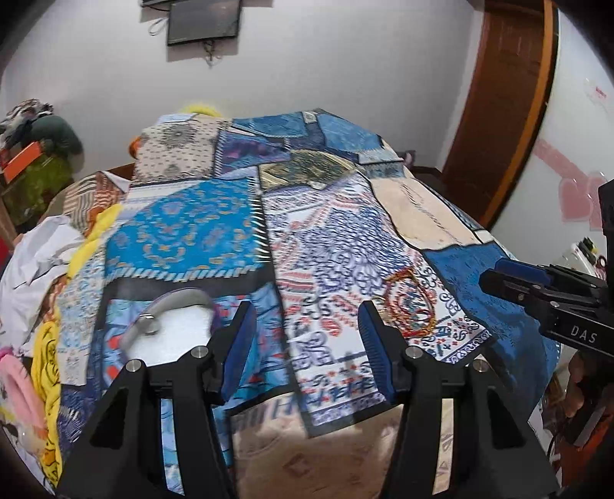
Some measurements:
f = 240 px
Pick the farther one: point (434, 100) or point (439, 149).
point (439, 149)
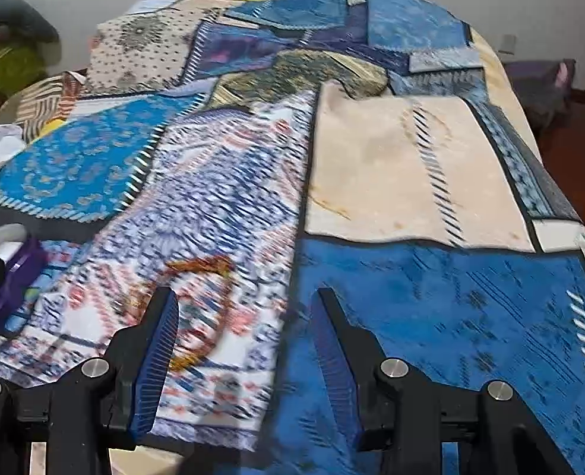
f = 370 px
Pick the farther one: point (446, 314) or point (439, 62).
point (439, 62)
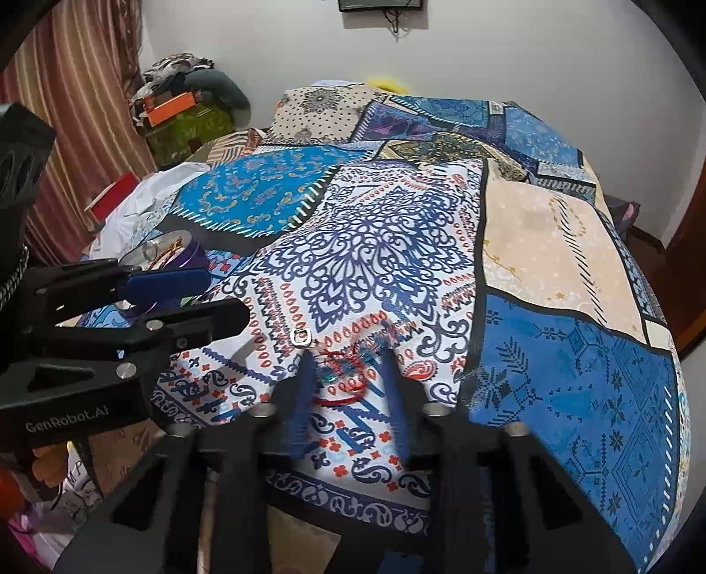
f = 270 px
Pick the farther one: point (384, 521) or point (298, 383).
point (298, 383)
